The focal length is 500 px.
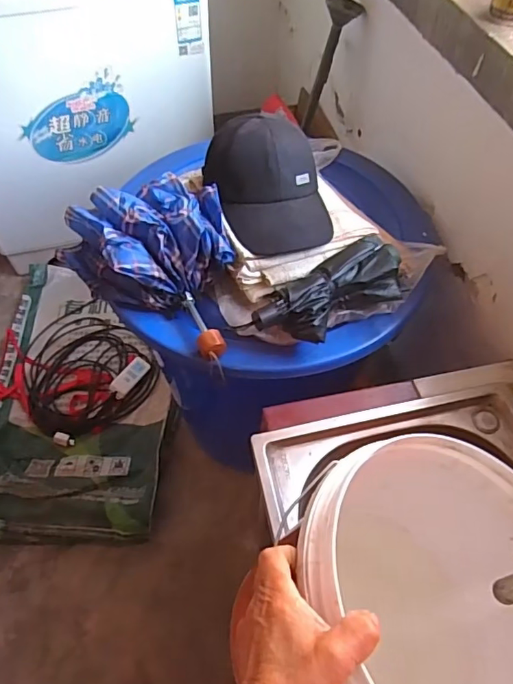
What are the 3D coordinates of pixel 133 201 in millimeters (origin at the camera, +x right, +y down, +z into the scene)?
(-187, -215, 768)

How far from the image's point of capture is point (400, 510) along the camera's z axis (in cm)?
57.8

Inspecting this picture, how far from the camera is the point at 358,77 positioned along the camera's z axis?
47.05 inches

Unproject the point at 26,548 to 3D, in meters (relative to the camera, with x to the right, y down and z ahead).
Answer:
(-0.539, 0.485, 1.183)

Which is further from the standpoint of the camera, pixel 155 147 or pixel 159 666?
pixel 155 147

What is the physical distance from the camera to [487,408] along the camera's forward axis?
747mm

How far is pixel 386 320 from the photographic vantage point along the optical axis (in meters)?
0.80

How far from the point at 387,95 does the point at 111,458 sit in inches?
42.62

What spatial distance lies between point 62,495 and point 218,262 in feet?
2.60

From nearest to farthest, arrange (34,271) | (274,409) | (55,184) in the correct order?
(274,409), (55,184), (34,271)

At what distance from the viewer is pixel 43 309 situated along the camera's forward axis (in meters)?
1.60

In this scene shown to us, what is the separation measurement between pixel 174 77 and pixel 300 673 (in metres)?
1.38

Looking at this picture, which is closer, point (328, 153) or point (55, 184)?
point (328, 153)

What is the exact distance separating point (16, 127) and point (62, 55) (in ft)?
0.72

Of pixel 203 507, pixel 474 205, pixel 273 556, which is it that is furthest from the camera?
pixel 203 507

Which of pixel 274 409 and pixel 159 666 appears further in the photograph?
pixel 159 666

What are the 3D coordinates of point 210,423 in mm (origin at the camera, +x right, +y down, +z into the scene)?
(-108, 191, 1178)

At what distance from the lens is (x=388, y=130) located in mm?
1101

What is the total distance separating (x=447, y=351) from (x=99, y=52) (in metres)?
1.08

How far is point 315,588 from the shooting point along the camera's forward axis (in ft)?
1.20

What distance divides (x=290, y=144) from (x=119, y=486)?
2.982ft

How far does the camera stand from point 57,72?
123.6cm

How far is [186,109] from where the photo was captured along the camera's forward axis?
4.550 ft
